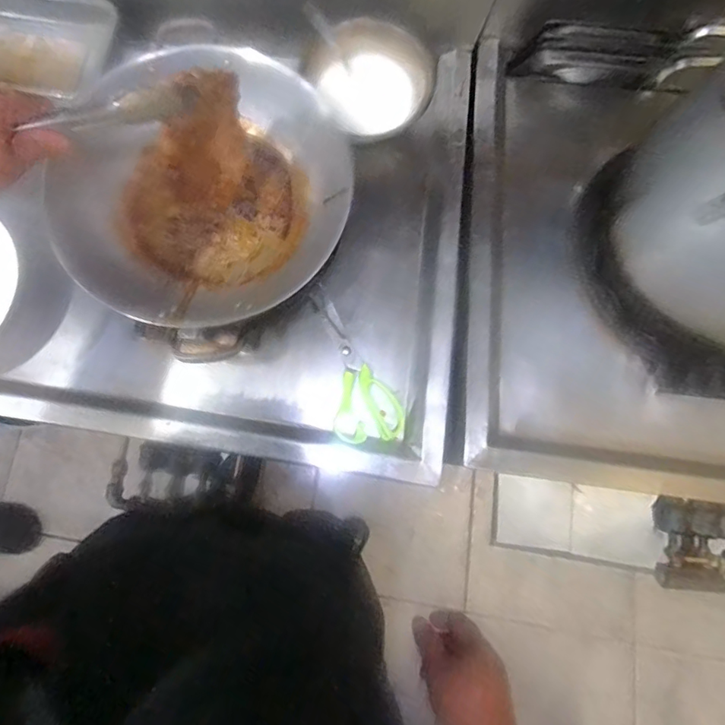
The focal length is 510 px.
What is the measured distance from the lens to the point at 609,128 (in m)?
0.769

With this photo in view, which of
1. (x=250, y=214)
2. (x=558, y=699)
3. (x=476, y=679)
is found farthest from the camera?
(x=558, y=699)

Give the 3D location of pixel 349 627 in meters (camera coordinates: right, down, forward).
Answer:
(-0.020, 0.257, 0.544)

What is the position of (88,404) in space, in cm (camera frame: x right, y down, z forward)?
(-34.2, 5.1, 59.7)

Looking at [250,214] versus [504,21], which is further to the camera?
[504,21]

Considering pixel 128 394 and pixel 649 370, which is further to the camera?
pixel 649 370

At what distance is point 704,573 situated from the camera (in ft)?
2.389

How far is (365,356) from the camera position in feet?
2.201

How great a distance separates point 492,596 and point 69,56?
1.485 meters

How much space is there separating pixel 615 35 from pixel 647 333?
1.320 ft

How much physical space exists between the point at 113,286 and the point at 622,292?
2.059ft

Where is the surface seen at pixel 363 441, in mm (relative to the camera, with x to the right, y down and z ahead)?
(-5, 91, 641)

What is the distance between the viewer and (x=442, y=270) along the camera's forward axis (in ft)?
2.279

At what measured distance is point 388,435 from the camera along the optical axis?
644mm

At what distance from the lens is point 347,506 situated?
141.7 cm

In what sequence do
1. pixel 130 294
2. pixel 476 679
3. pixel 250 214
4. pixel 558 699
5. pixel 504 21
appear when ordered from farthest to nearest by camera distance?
pixel 558 699, pixel 504 21, pixel 250 214, pixel 130 294, pixel 476 679

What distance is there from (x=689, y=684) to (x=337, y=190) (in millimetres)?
1489

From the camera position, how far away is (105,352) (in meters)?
0.612

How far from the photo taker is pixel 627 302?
2.238ft

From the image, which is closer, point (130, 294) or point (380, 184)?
point (130, 294)

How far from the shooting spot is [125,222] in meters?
0.608

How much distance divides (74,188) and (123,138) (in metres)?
0.101

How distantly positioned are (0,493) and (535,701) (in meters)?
1.418
